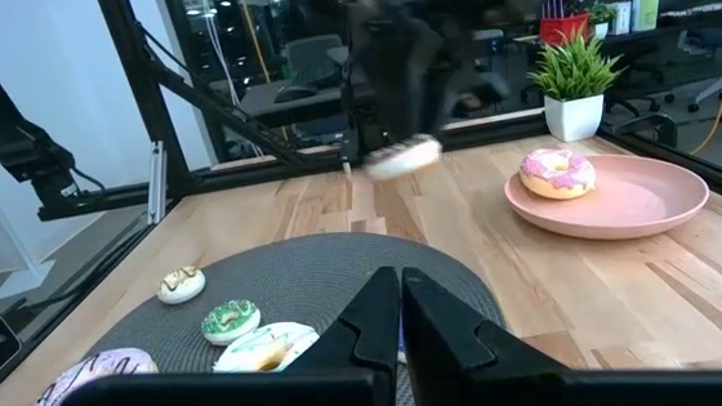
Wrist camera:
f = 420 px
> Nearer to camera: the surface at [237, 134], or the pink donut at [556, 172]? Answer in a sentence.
The pink donut at [556, 172] is in front.
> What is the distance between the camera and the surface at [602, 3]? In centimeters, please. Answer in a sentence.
The depth is 244.0 cm.
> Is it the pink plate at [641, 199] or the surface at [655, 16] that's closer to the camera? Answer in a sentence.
The pink plate at [641, 199] sits closer.
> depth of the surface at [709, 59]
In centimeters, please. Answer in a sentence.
Its depth is about 305.6 cm.
